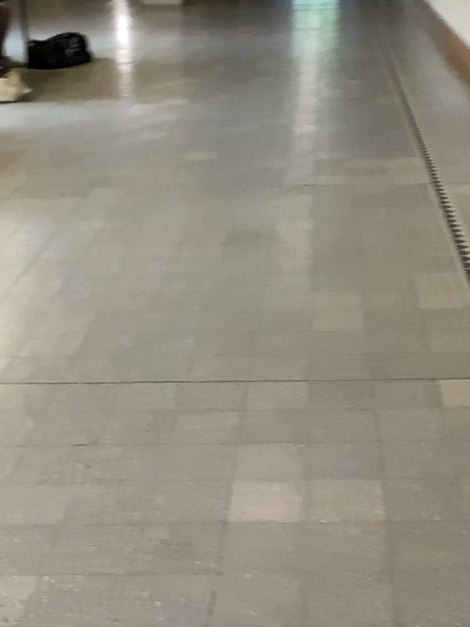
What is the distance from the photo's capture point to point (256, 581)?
253 cm

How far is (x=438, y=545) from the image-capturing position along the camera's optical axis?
262cm

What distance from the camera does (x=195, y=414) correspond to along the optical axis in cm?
331

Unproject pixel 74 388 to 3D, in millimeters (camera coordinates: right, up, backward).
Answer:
(-501, -230, -3497)

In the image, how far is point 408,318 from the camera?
3930mm

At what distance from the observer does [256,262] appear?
451 cm

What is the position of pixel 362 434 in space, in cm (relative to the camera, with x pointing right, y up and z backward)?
(37, -34, -315)

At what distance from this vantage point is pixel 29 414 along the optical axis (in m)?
3.35

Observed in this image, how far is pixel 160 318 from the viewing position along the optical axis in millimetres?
4009

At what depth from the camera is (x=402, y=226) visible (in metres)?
4.87

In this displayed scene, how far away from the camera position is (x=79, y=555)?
8.70 ft
